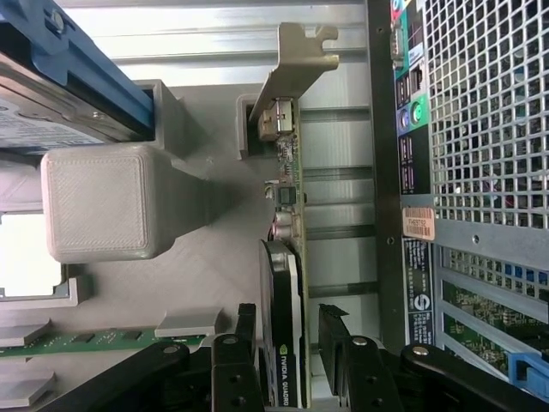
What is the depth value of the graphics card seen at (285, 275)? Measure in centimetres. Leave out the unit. 14
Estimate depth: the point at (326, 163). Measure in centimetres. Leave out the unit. 23
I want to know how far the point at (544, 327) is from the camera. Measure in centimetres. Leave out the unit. 11
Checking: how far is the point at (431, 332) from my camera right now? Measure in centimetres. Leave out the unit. 21
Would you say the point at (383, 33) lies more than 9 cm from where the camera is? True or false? True
